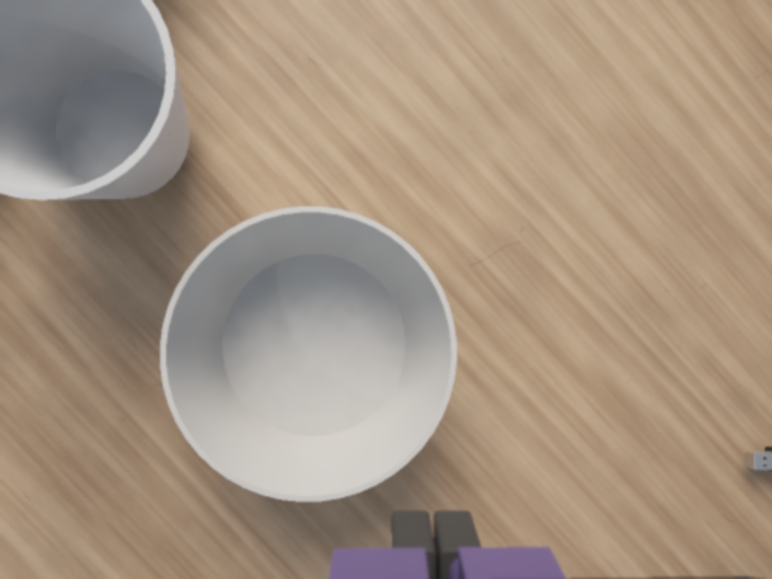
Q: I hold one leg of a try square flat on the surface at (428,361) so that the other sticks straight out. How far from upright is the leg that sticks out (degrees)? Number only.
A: 74
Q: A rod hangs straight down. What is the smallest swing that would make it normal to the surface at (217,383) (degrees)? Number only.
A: 73
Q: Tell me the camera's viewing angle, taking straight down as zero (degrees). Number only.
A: 5
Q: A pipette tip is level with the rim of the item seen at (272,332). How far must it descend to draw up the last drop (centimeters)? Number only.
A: 4.7
